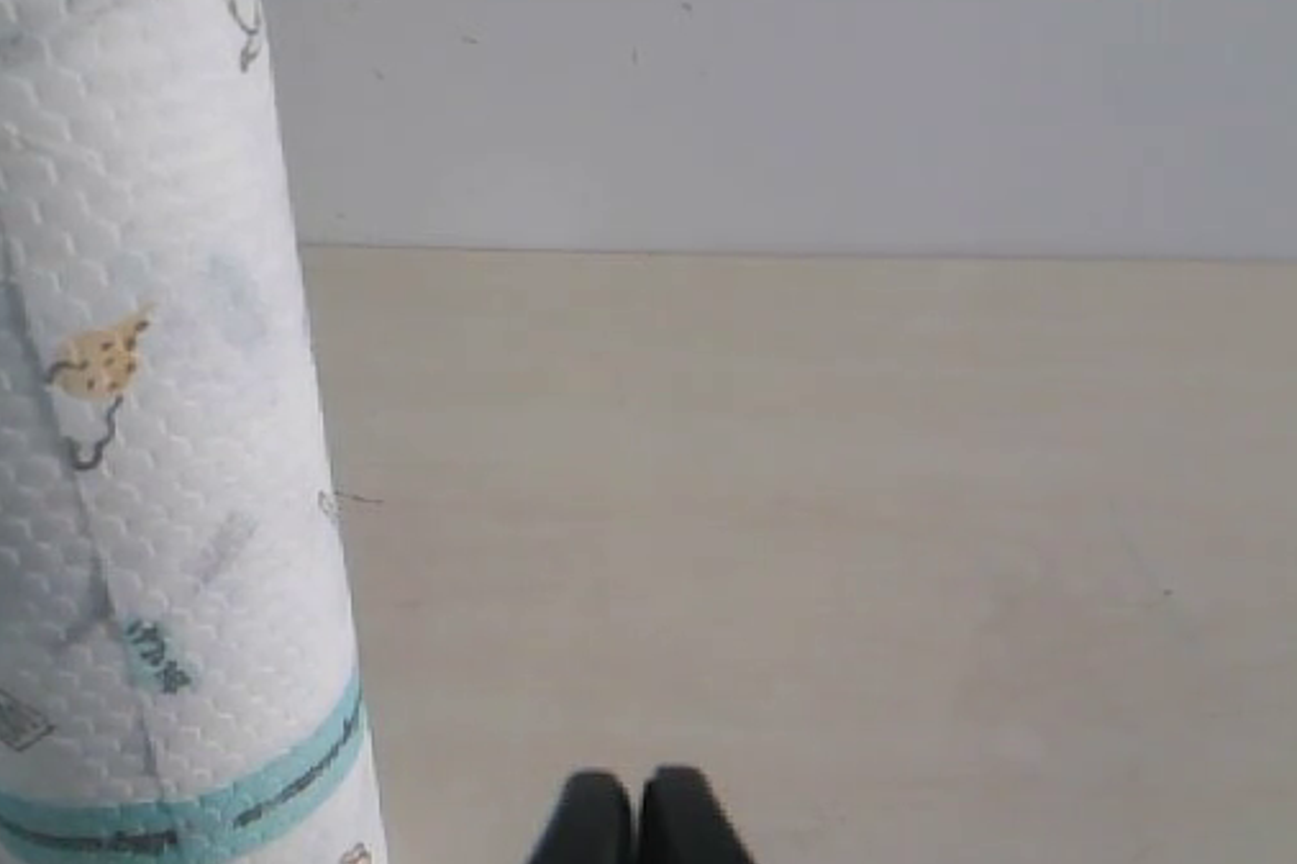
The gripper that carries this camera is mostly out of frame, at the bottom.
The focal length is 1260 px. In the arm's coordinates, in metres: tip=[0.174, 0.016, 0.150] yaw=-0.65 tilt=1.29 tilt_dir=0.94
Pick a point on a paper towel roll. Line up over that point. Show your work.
Paper towel roll: at (78, 408)
Spot straight below the gripper: below the image
Gap right in the image ~ -0.090 m
Gap up in the image ~ 0.096 m
Image right, in the arm's axes = (cos(yaw), sin(yaw)) = (cos(-0.65), sin(-0.65)) = (0.796, -0.605)
Image up, in the arm's axes = (-sin(yaw), cos(yaw)) = (0.605, 0.796)
Move = gap right * image right + gap up * image up = -0.090 * (0.796, -0.605) + 0.096 * (0.605, 0.796) = (-0.014, 0.131) m
Target = tip + move = (0.174, 0.016) + (-0.014, 0.131) = (0.160, 0.147) m
Distance to move = sqrt((-0.014)**2 + 0.131**2) = 0.132 m
Lined up already (within 0.02 m)? 0.132 >= 0.02, so no
